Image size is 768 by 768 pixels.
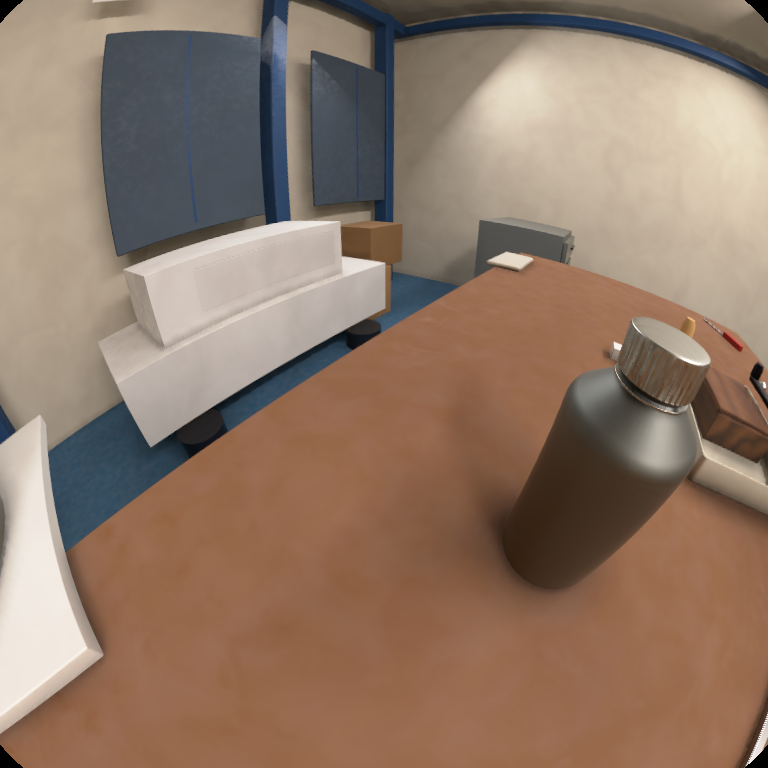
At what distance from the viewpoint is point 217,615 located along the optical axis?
0.158 meters

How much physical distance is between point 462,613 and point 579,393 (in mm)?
159

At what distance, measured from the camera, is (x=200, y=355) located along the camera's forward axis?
1.268m

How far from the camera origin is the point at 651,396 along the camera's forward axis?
0.105 metres

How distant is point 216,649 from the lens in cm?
13.7

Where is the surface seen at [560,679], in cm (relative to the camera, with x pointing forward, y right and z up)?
(11.8, 11.4, -19.1)

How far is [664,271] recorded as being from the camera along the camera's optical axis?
78.82 inches

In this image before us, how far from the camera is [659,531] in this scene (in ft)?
0.634

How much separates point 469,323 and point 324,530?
425mm

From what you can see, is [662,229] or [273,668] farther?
[662,229]

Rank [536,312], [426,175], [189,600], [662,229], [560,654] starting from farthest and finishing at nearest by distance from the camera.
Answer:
[426,175] → [662,229] → [536,312] → [189,600] → [560,654]

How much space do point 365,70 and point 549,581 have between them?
3.544m

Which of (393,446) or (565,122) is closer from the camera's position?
(393,446)

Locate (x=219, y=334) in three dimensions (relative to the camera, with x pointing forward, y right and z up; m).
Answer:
(1.319, -0.758, 0.228)

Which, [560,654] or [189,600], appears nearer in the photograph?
[560,654]

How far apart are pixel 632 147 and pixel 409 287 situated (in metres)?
2.790

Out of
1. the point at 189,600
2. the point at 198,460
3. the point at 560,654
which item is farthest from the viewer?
the point at 198,460

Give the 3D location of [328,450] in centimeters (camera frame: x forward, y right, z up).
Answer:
(29.6, -5.3, -6.3)

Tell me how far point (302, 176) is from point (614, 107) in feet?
9.630

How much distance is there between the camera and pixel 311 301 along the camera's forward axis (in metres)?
1.738

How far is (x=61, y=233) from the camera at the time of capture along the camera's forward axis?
38.97 inches

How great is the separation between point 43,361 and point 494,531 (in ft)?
7.739

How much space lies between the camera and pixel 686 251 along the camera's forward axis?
1763 mm
